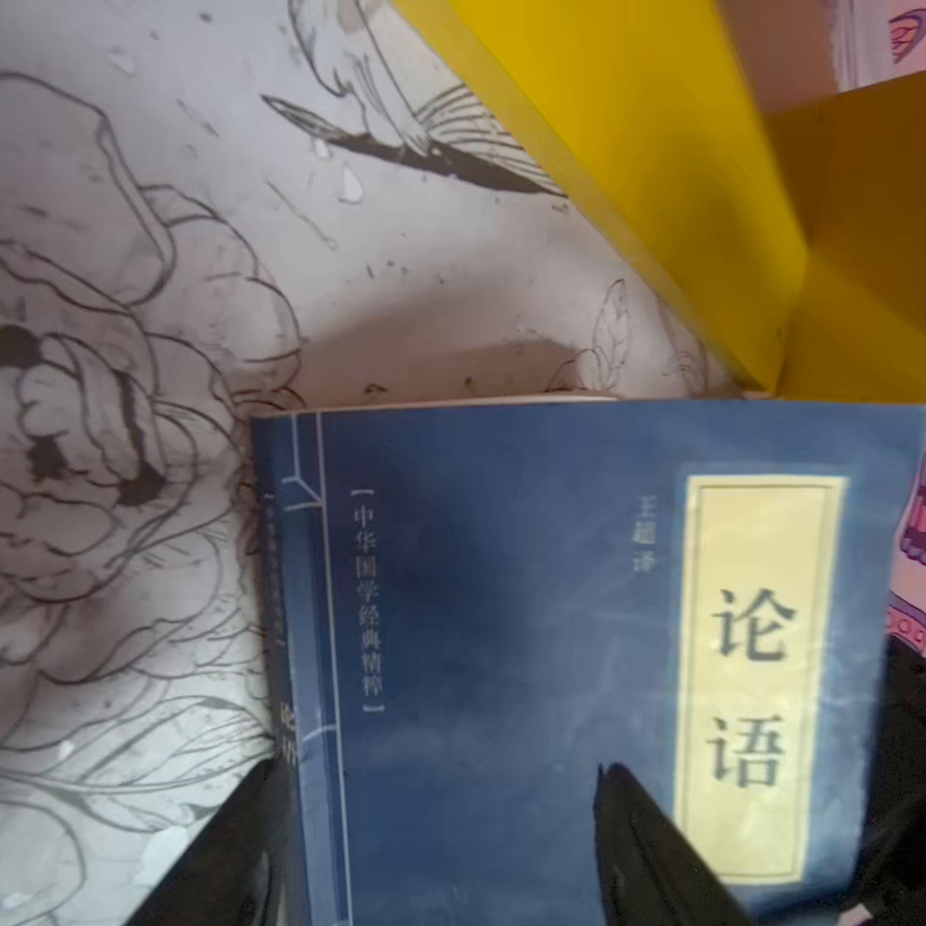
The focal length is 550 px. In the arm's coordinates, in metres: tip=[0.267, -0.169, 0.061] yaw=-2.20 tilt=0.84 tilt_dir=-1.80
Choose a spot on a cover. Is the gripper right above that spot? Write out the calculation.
Cover: at (493, 637)
Spot straight below the gripper: (345, 737)
Offset right in the image ≈ 0.021 m
Offset up in the image ≈ 0.019 m
Image right, in the arm's axes = (cos(yaw), sin(yaw)) = (cos(-2.20), sin(-2.20)) = (-0.589, -0.808)
Image up, in the arm's axes = (-sin(yaw), cos(yaw)) = (0.808, -0.589)
Move = offset right × image right + offset up × image up = 0.021 × (-0.589, -0.808) + 0.019 × (0.808, -0.589) = (0.003, -0.028) m
Target = tip + move = (0.267, -0.169) + (0.003, -0.028) = (0.270, -0.197) m
Length of the move = √(0.003² + (-0.028)²) = 0.028 m
Lined up (within 0.02 m)? 0.028 ≥ 0.02, so no
